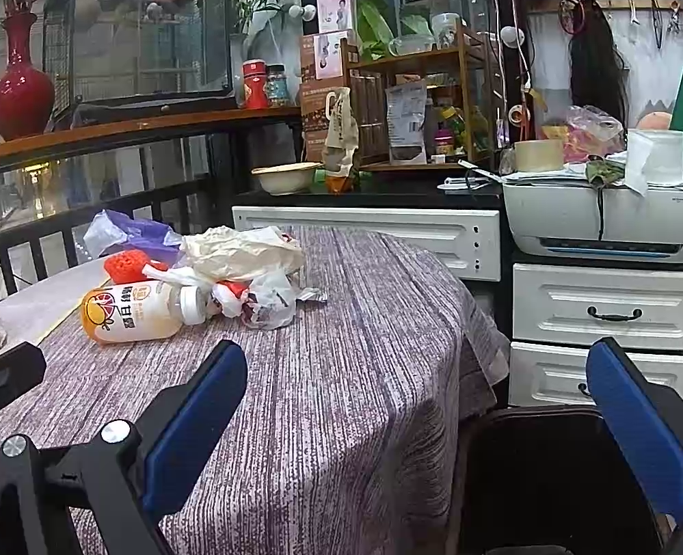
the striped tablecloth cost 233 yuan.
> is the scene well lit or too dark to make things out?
well lit enough
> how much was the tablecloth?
it cost 233 yuan.
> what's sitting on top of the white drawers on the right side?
a printer with stuff piled on it
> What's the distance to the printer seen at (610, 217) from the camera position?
23.9 inches.
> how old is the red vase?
i can't tell the vase's age from a photo.
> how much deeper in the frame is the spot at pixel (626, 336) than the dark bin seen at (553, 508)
7.8 inches.
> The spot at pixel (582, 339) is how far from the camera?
29.6 inches.
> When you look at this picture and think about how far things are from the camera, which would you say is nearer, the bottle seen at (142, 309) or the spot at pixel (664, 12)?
The bottle seen at (142, 309).
